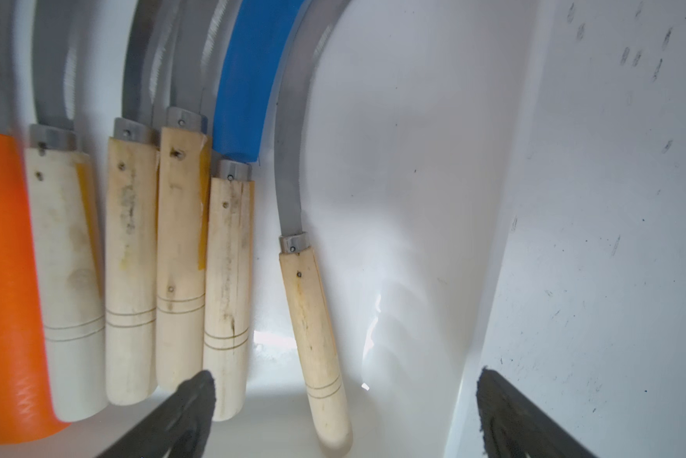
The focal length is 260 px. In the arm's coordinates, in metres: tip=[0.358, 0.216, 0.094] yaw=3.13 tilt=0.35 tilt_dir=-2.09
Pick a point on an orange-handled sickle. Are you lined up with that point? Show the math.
Orange-handled sickle: pixel (23, 420)
Where the gripper would land: (313, 308)
Gap right in the image ≈ -0.151 m
Gap up in the image ≈ -0.046 m
Image right, in the arm's axes = (cos(yaw), sin(yaw)) = (cos(3.13), sin(3.13)) = (-1.000, 0.012)
Image up, in the arm's axes = (-sin(yaw), cos(yaw)) = (-0.012, -1.000)
Move = gap right × image right + gap up × image up = -0.151 × (-1.000, 0.012) + (-0.046) × (-0.012, -1.000) = (0.152, 0.044) m
Goal = tip + move = (0.358, 0.216) + (0.152, 0.044) = (0.510, 0.260) m
Length of the move = √(0.152² + 0.044²) = 0.158 m
Lined up (within 0.02 m)? 0.158 ≥ 0.02, so no
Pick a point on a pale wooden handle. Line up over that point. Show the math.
Pale wooden handle: pixel (231, 196)
Where the gripper would land: (313, 308)
Gap right in the image ≈ -0.043 m
Gap up in the image ≈ 0.061 m
Image right, in the arm's axes = (cos(yaw), sin(yaw)) = (cos(3.13), sin(3.13)) = (-1.000, 0.012)
Image up, in the arm's axes = (-sin(yaw), cos(yaw)) = (-0.012, -1.000)
Move = gap right × image right + gap up × image up = -0.043 × (-1.000, 0.012) + 0.061 × (-0.012, -1.000) = (0.042, -0.062) m
Goal = tip + move = (0.358, 0.216) + (0.042, -0.062) = (0.400, 0.154) m
Length of the move = √(0.042² + (-0.062)²) = 0.075 m
Lined up to begin with (within 0.02 m)? 0.075 ≥ 0.02, so no
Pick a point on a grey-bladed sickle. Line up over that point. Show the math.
Grey-bladed sickle: pixel (293, 95)
Where the gripper would land: (313, 308)
Gap right in the image ≈ -0.009 m
Gap up in the image ≈ 0.112 m
Image right, in the arm's axes = (cos(yaw), sin(yaw)) = (cos(3.13), sin(3.13)) = (-1.000, 0.012)
Image up, in the arm's axes = (-sin(yaw), cos(yaw)) = (-0.012, -1.000)
Move = gap right × image right + gap up × image up = -0.009 × (-1.000, 0.012) + 0.112 × (-0.012, -1.000) = (0.008, -0.112) m
Goal = tip + move = (0.358, 0.216) + (0.008, -0.112) = (0.366, 0.104) m
Length of the move = √(0.008² + (-0.112)²) = 0.112 m
Lined up to begin with (within 0.02 m)? 0.112 ≥ 0.02, so no
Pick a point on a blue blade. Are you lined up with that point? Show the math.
Blue blade: pixel (267, 14)
Where the gripper would land: (313, 308)
Gap right in the image ≈ -0.023 m
Gap up in the image ≈ 0.143 m
Image right, in the arm's axes = (cos(yaw), sin(yaw)) = (cos(3.13), sin(3.13)) = (-1.000, 0.012)
Image up, in the arm's axes = (-sin(yaw), cos(yaw)) = (-0.012, -1.000)
Move = gap right × image right + gap up × image up = -0.023 × (-1.000, 0.012) + 0.143 × (-0.012, -1.000) = (0.021, -0.143) m
Goal = tip + move = (0.358, 0.216) + (0.021, -0.143) = (0.379, 0.073) m
Length of the move = √(0.021² + (-0.143)²) = 0.145 m
Lined up (within 0.02 m)? 0.145 ≥ 0.02, so no
